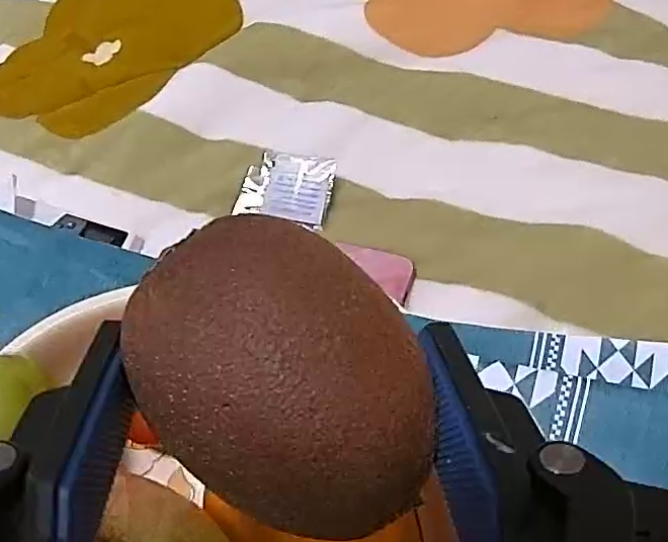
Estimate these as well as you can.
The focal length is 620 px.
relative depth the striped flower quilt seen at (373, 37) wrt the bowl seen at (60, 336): 0.339 m
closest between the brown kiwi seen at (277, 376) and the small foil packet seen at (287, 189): The brown kiwi
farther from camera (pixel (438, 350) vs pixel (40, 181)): Pixel (40, 181)
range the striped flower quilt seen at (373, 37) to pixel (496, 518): 0.536 m
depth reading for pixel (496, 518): 0.076 m
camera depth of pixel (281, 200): 0.480 m
